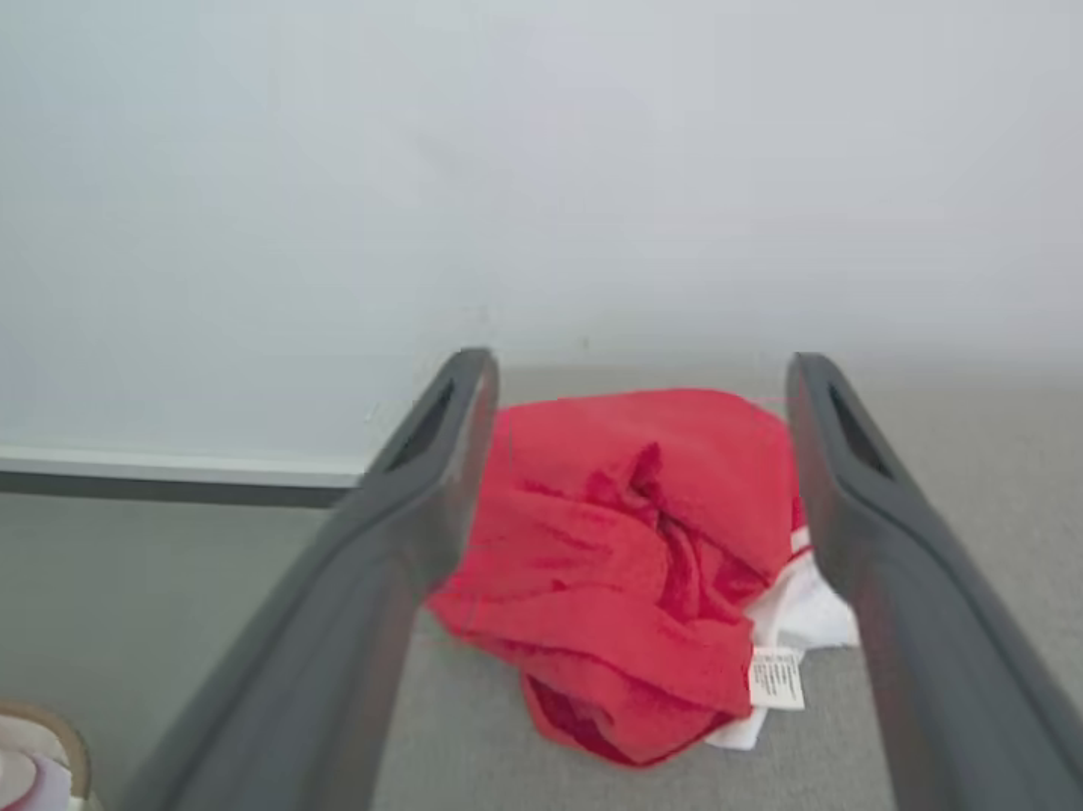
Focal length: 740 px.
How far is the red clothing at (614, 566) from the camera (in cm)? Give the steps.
True span ≈ 16.4 cm
Edge pixels: (566, 744), (662, 391)
Span in the image = sqrt((662 - 566)^2 + (744 - 391)^2) = 366 px
Depth = focal length * true span / span in the image = 740 * 16.4 / 366 = 33.2 cm
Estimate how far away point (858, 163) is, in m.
0.567
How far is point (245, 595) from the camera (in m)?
0.696
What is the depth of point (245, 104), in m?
0.504
